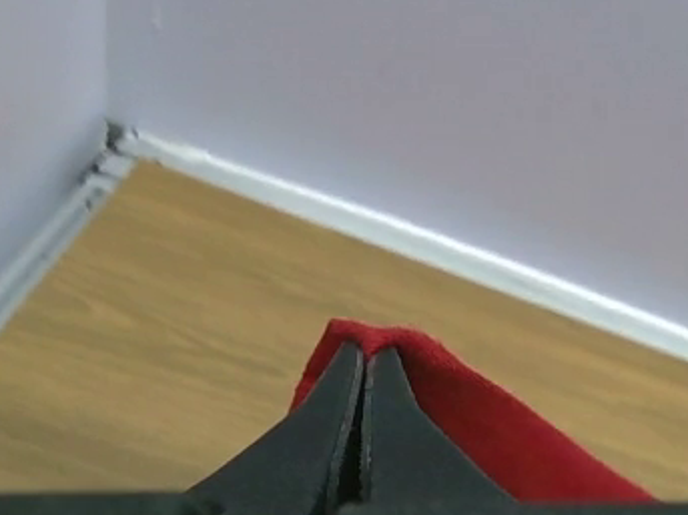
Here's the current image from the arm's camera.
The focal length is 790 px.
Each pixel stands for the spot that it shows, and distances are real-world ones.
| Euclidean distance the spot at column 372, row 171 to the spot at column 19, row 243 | 0.270 meters |
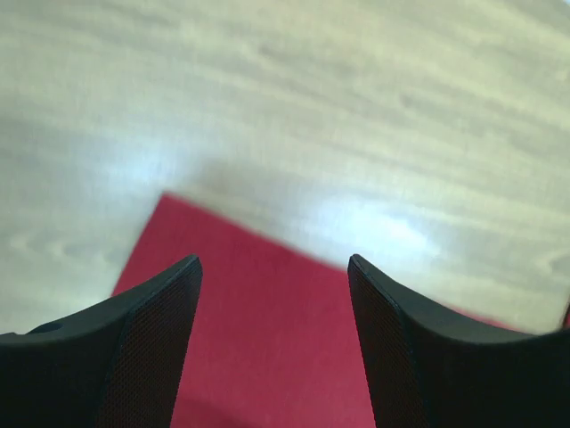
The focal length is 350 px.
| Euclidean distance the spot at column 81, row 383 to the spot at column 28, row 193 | 0.206 meters |
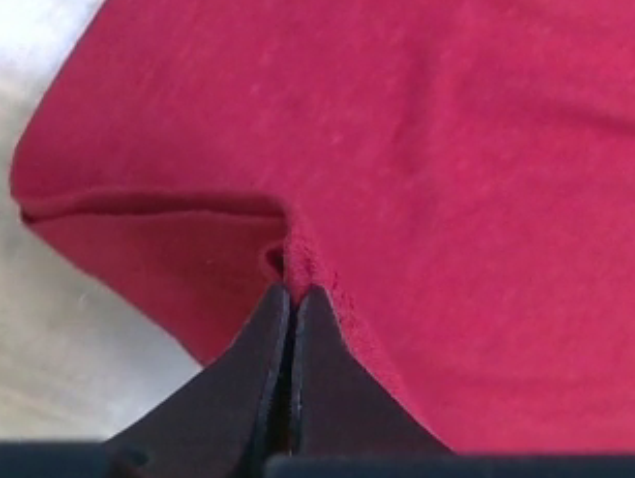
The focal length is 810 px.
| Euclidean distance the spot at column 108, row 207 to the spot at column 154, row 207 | 0.015 meters |
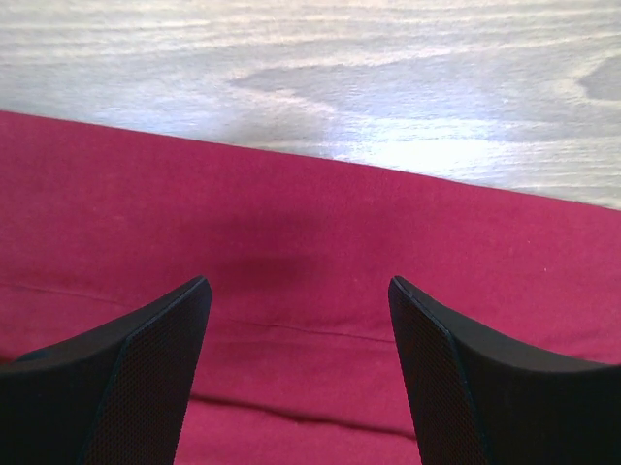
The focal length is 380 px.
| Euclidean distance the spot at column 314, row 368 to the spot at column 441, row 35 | 0.187 meters |
